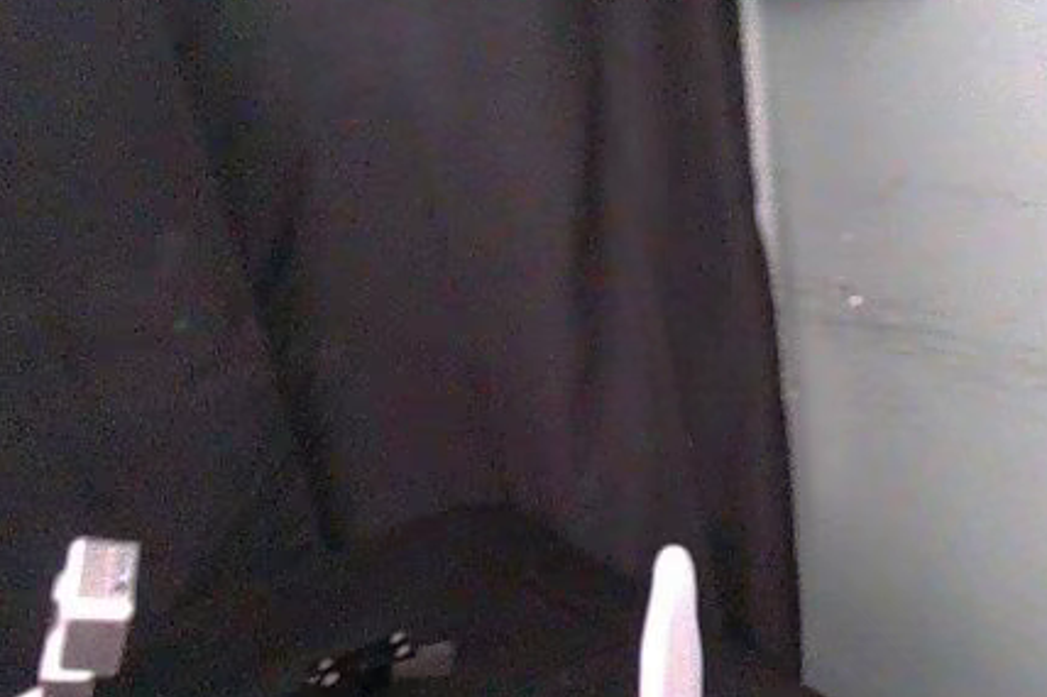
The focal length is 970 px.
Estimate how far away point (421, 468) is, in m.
0.996
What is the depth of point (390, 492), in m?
0.991
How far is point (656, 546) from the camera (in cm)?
108.5
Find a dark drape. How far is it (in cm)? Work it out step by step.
Position in the image: (453, 25)
Edges: (246, 263), (748, 200)
Span in the image = sqrt((748 - 246)**2 + (263 - 200)**2) = 506 px
Actual span ~ 47.4 cm
Distance = focal length * actual span / span in the image = 970 * 47.4 / 506 = 90.9 cm
